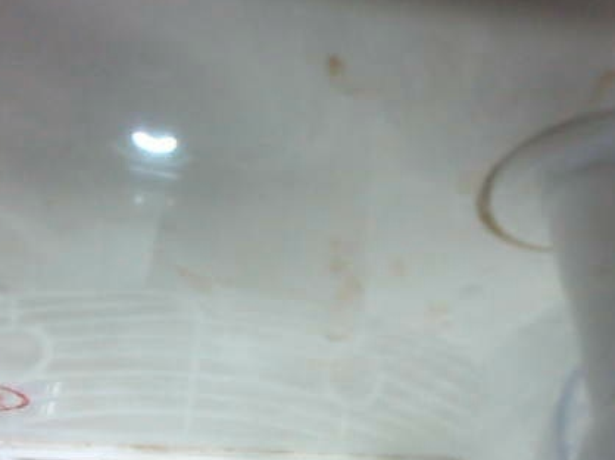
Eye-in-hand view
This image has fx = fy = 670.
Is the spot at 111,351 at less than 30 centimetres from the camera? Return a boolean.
true
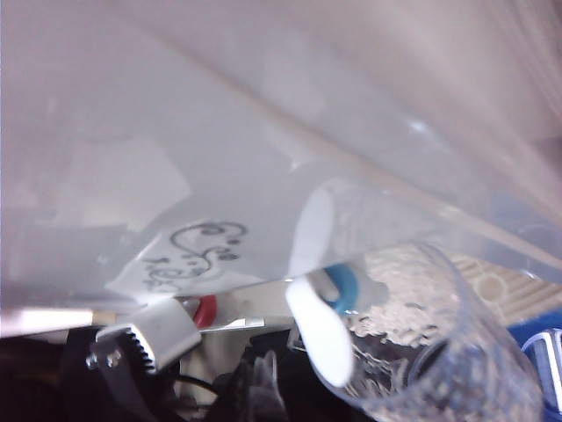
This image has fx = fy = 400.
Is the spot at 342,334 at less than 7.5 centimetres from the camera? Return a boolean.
false
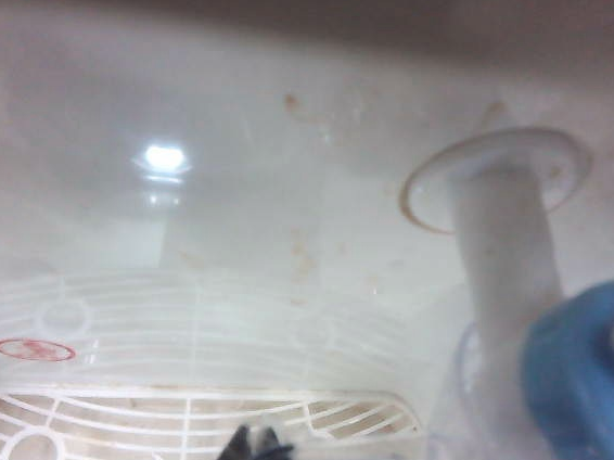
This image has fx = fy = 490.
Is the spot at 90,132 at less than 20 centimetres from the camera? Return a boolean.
true
